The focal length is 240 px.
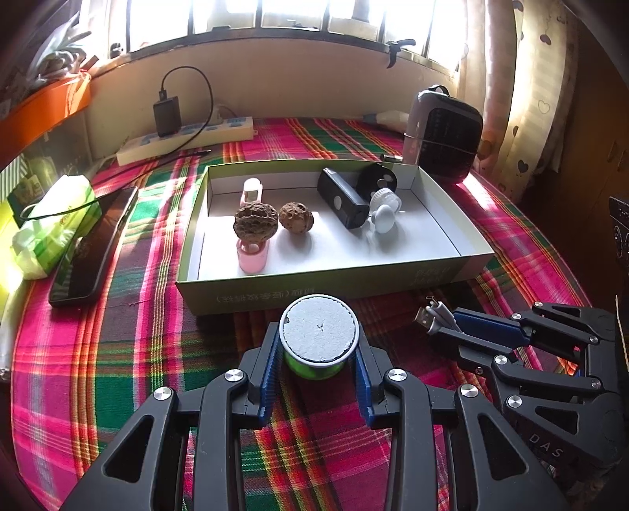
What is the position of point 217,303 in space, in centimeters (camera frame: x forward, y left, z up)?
(13.8, 5.9, -2.2)

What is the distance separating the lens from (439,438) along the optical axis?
105mm

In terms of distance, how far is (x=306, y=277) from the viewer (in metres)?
0.14

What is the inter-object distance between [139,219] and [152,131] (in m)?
0.33

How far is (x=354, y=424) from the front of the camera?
0.371ft

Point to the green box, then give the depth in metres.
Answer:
(334, 281), 0.144 metres

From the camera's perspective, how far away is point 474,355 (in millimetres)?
103

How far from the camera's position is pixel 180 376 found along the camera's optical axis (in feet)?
0.39

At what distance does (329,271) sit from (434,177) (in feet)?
0.89

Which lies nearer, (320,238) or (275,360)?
(275,360)

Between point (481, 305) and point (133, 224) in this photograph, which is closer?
point (481, 305)

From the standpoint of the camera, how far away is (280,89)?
408 millimetres

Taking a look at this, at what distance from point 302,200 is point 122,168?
13.20 inches

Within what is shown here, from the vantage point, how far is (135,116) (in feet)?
1.07

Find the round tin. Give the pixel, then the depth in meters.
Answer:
(319, 328), 0.099 meters

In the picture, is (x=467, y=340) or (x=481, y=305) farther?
(x=481, y=305)

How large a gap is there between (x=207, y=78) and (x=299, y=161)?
0.35m

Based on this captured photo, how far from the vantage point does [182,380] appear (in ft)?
0.39

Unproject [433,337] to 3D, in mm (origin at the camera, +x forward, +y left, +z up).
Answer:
(130, -72, -42)
